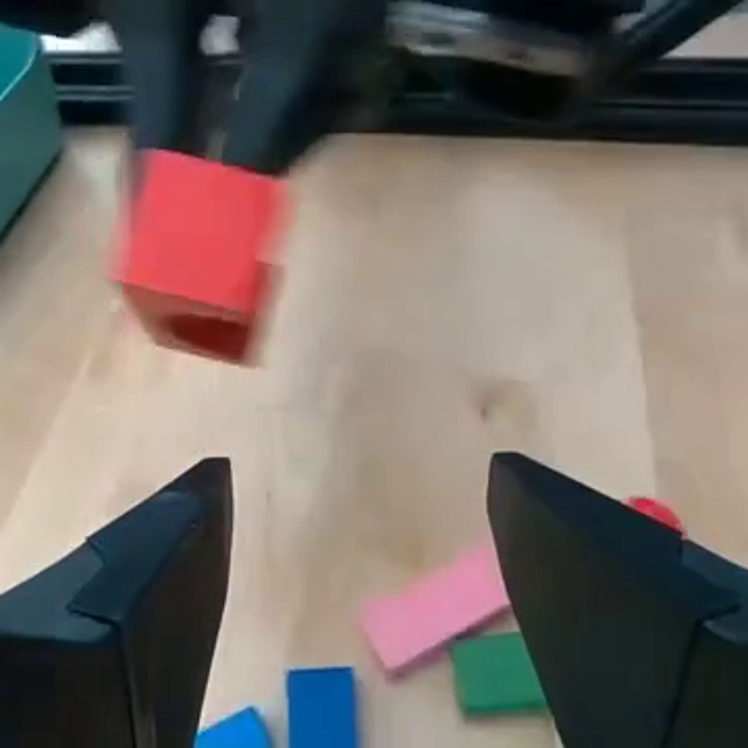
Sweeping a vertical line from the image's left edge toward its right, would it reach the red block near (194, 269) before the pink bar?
yes

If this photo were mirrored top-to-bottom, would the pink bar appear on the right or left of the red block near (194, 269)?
right

